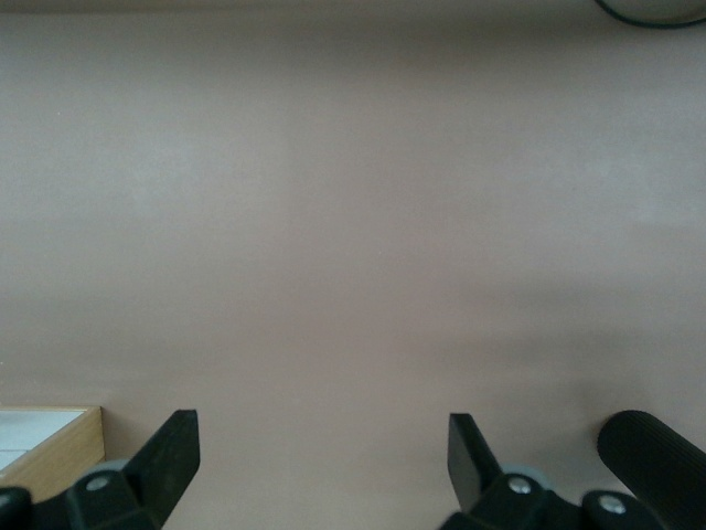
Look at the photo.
Seen from the camera, point 99,345 lies at a depth of 590 mm.
The distance from the camera to point 121,349 comes out to 591 mm.
From the lens, point 687,88 is about 539 mm away.
Point 410,440 has a depth from the camera of 601 mm.
The z-distance from the camera to point 585,409 is 592 mm.
The straight-line distance between point 410,440 and point 99,345 is 455 mm.
Seen from the camera, point 138,316 lies at a depth of 585 mm.
